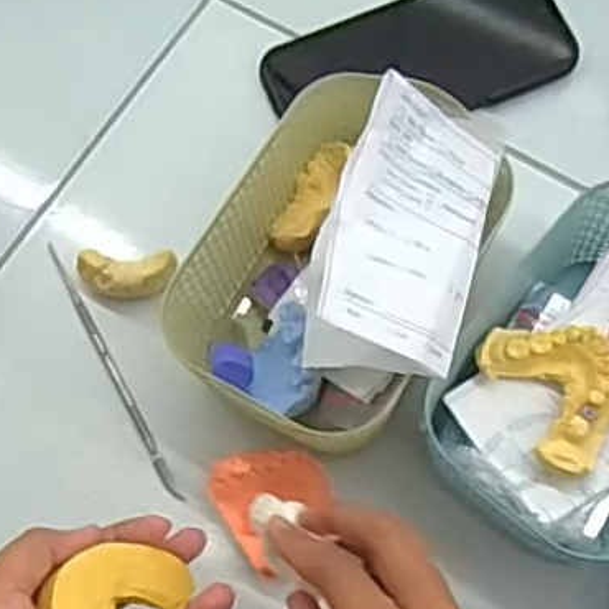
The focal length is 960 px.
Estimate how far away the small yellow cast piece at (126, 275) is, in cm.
49.5
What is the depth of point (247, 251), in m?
0.366
